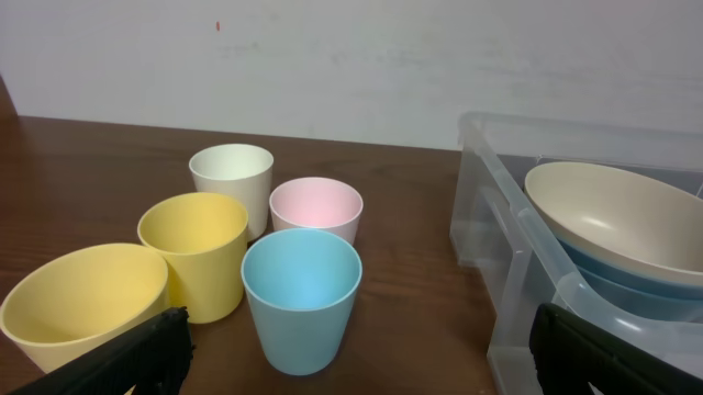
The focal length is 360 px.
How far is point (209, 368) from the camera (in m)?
0.253
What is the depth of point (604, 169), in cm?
37.4
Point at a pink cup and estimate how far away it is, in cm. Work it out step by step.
Location: (313, 202)
Edges: (270, 198), (359, 214)
Span in pixels = √((359 − 270)² + (214 − 198)²) = 90 px
Physical span ≈ 7.6 cm
Distance from the camera = focal length × physical span ÷ span in pixels = 360 × 7.6 ÷ 90 = 30.4 cm
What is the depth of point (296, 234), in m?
0.259
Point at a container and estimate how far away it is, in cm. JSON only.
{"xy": [660, 149], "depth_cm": 37.4}
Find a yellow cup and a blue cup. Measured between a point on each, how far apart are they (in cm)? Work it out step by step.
Yellow cup: at (191, 228), depth ≈ 29.6 cm
Blue cup: at (301, 264), depth ≈ 27.3 cm
Offset in the image plane ≈ 9.9 cm
Depth offset = 29.6 − 27.3 = 2.3 cm
Distance = √(offset in the image plane² + depth offset²) = √(9.9² + 2.3²) = 10.2 cm
